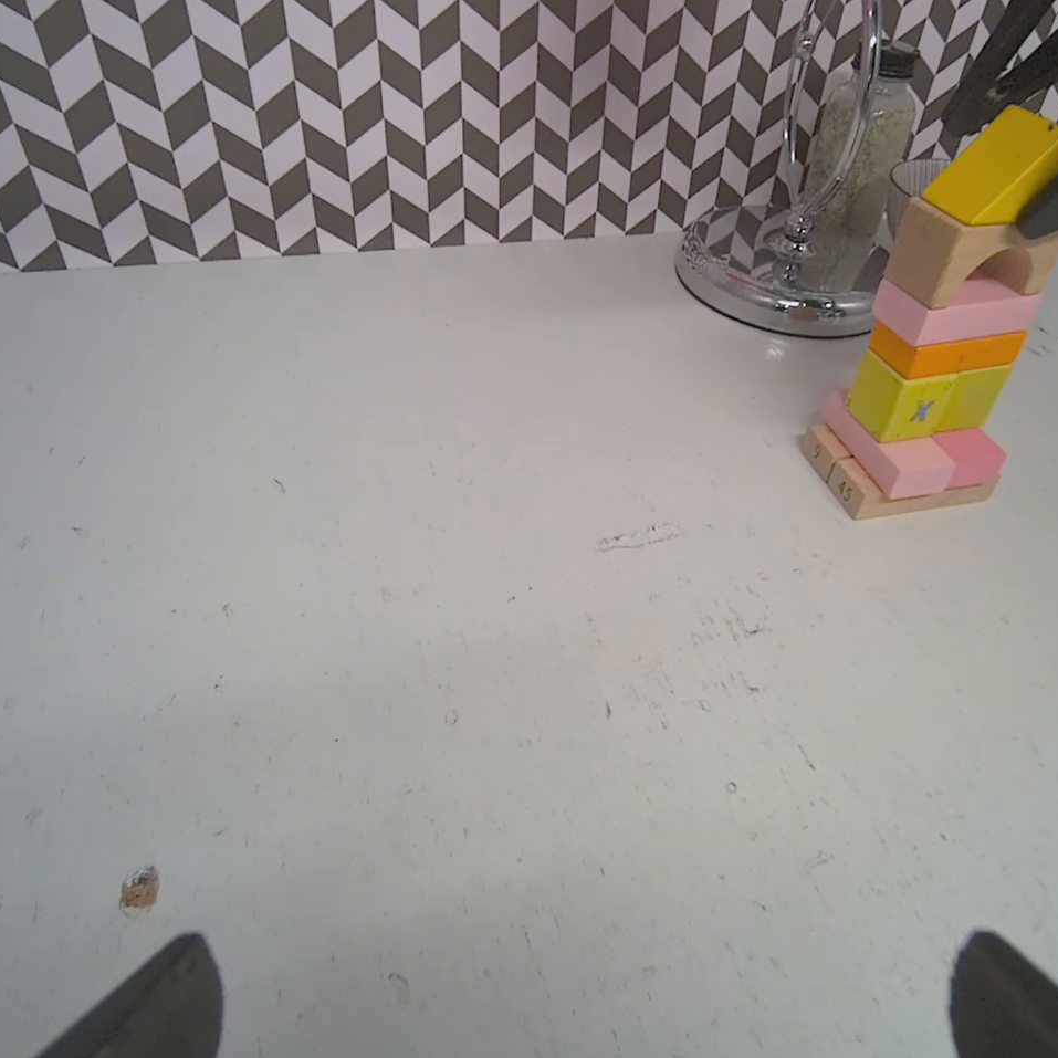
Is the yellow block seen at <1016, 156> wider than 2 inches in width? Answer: No.
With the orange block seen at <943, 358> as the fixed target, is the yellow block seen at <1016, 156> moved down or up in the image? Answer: down
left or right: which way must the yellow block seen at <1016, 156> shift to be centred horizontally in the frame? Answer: left
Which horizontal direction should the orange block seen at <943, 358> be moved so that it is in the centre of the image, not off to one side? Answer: left
